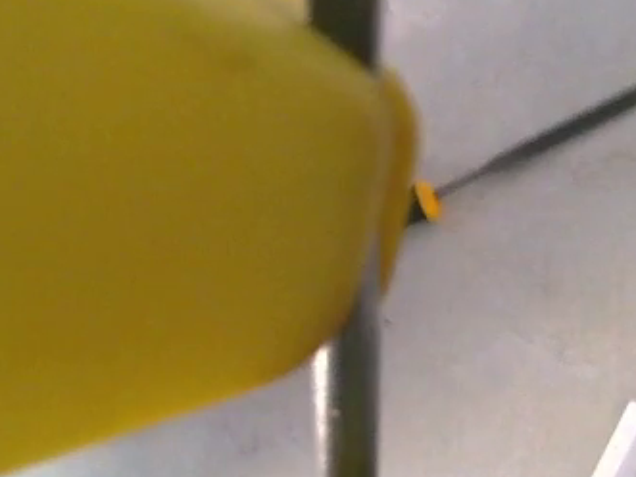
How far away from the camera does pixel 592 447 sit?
0.260 meters

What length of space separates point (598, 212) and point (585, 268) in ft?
0.072

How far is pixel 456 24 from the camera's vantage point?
33.6cm

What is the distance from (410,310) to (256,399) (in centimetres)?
8.0

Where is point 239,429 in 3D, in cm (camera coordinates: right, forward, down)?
(-3.5, 32.9, 8.4)

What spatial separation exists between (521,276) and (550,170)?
0.044 metres

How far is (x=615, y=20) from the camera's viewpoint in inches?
11.89

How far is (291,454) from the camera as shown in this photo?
0.313 m

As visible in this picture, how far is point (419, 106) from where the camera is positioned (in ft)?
1.092

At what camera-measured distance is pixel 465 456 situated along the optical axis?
0.280 metres

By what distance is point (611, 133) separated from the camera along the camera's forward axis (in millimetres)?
290

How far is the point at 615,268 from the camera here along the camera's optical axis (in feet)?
0.900

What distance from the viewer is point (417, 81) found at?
0.337 metres

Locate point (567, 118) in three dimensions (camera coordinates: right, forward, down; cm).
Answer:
(9.9, 29.9, -4.7)

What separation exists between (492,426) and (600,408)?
0.039 metres

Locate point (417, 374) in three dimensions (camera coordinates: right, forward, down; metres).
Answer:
(0.040, 0.298, 0.054)
